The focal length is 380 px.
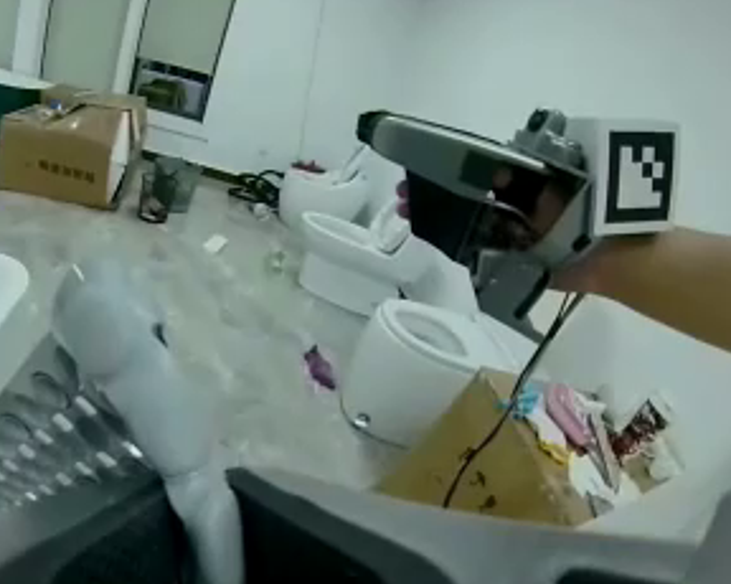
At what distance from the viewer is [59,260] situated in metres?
1.35

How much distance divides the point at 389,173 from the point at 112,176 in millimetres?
2086

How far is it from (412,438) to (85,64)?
12.399 feet

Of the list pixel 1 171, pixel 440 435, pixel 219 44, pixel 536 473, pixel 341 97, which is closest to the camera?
pixel 536 473

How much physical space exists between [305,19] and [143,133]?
184.4 cm

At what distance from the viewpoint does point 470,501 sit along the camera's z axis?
0.76 m

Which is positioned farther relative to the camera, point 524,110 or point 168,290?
point 524,110

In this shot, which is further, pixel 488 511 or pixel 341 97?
pixel 341 97

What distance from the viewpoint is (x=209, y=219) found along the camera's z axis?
246.3cm

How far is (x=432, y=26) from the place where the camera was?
9.903 feet

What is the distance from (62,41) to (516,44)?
356.4 cm

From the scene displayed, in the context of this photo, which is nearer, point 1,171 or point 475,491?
point 475,491

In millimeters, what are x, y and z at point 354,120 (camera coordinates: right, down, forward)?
(-34, -1566, 3468)

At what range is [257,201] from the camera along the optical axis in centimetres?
313.9

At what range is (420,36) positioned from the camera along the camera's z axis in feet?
10.39

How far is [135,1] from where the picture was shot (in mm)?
2326

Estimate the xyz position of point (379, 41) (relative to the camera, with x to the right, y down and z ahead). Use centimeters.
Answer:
(26.2, -218.4, 318.9)

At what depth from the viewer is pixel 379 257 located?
2.14 metres

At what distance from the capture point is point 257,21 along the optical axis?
2.78m

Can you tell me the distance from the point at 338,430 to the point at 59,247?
5.041 feet

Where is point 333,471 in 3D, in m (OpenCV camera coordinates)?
(-0.078, 0.609, 1.274)

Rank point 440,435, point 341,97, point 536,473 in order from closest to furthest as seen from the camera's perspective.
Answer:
point 536,473 < point 440,435 < point 341,97

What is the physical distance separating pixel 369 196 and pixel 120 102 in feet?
6.50
